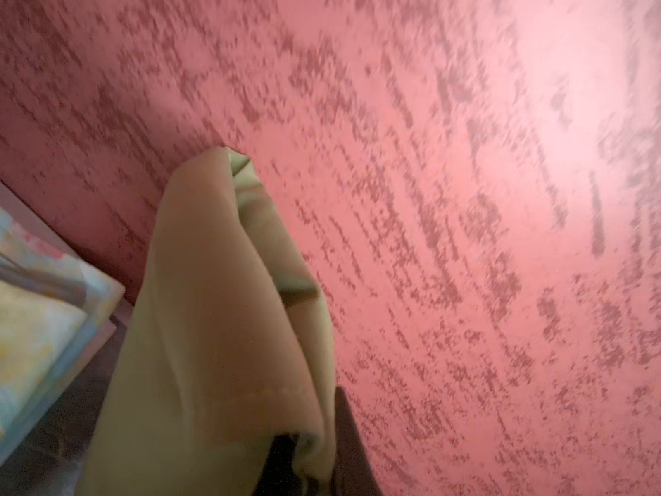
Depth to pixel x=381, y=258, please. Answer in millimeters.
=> 229
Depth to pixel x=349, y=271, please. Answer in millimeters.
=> 239
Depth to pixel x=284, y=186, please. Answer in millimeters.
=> 206
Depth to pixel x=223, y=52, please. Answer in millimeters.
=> 166
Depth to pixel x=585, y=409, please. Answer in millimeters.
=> 300
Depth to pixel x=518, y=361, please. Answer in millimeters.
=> 274
